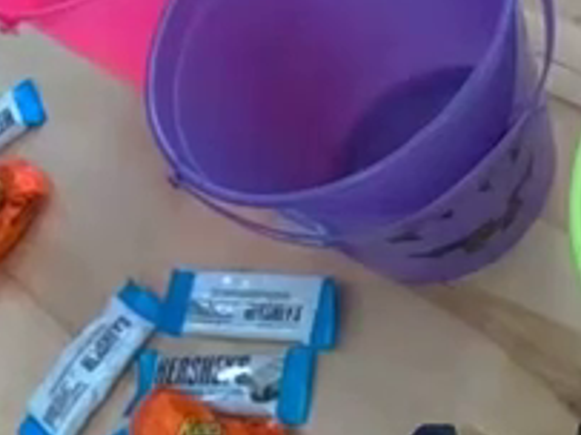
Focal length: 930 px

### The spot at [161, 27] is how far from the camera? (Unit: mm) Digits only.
376

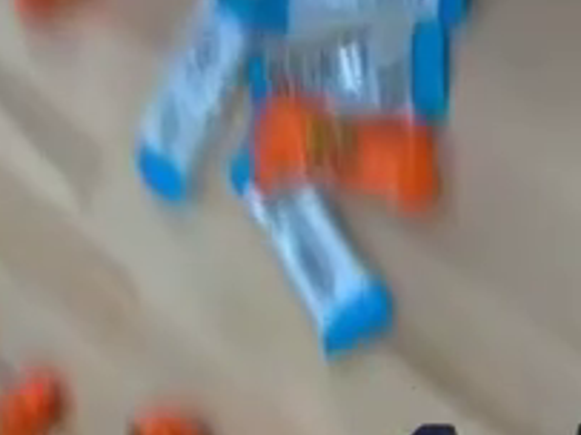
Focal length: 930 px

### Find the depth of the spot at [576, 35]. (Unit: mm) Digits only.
315

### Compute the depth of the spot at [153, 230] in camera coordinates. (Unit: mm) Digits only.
439

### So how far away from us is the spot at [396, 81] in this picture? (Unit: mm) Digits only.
353

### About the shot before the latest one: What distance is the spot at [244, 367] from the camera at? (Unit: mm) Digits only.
424

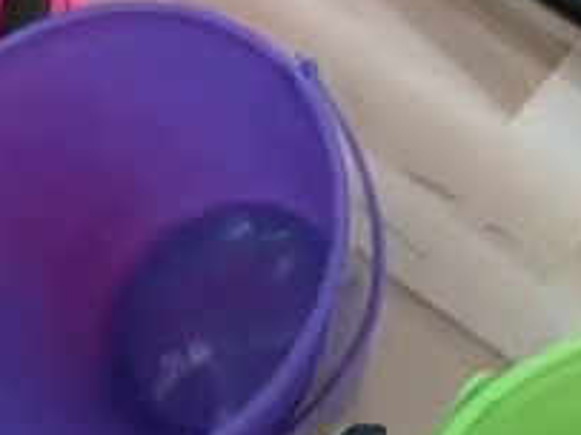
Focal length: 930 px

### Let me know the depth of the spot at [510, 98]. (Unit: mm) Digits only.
377

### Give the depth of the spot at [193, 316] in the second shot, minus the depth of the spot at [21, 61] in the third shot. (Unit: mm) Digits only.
115

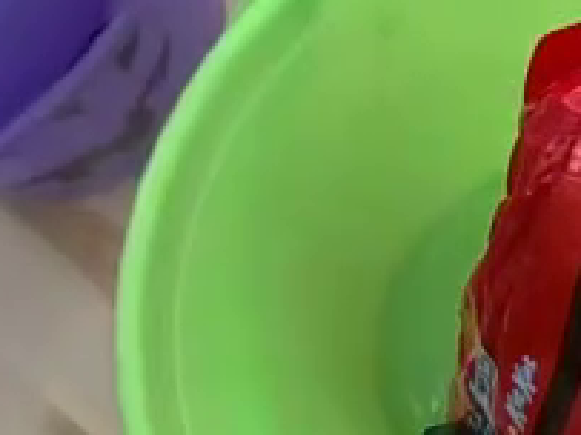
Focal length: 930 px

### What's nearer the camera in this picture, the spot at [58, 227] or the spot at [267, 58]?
spot at [267, 58]

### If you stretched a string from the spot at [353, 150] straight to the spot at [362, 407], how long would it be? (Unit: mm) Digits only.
73

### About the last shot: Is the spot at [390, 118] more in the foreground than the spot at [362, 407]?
Yes

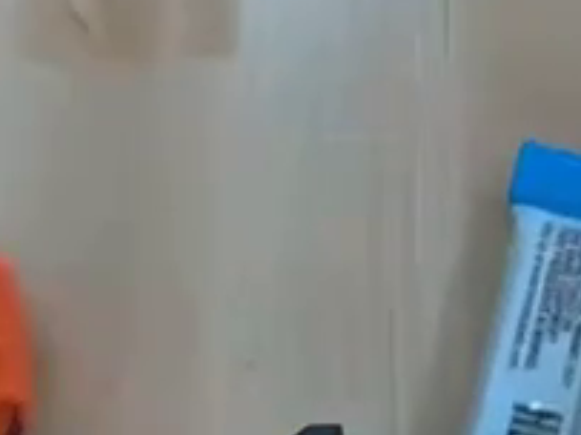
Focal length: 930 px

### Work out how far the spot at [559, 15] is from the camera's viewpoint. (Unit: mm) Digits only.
183

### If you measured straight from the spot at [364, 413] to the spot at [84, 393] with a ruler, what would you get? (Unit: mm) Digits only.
50

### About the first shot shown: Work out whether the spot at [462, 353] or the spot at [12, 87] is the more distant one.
spot at [12, 87]

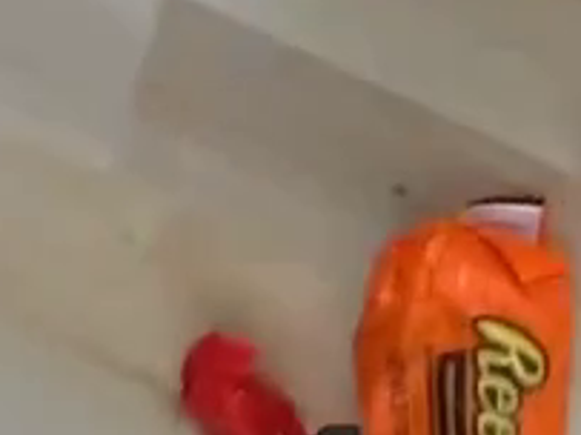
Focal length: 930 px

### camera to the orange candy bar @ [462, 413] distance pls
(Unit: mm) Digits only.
183

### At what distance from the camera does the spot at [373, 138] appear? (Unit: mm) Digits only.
192

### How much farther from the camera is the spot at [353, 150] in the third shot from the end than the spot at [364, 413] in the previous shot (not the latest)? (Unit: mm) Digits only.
35

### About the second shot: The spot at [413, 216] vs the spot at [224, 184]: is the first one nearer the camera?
Yes

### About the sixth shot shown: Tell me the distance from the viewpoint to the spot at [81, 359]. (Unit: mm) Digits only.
232

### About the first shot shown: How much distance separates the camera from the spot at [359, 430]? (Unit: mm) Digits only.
389

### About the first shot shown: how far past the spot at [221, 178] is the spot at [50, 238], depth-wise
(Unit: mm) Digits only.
173

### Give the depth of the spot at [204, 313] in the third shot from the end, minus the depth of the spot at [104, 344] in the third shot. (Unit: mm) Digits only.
-215

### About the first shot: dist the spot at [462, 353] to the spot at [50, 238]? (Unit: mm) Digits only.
256

